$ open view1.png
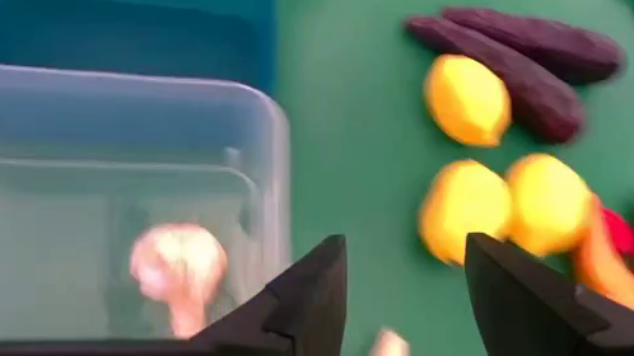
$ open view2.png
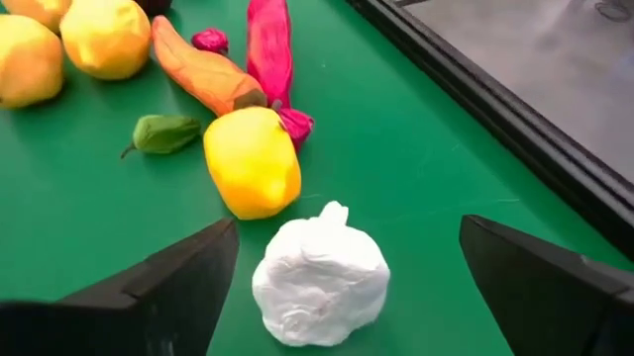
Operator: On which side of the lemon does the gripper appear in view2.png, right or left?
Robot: Right
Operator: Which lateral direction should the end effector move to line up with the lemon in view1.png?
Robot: Right
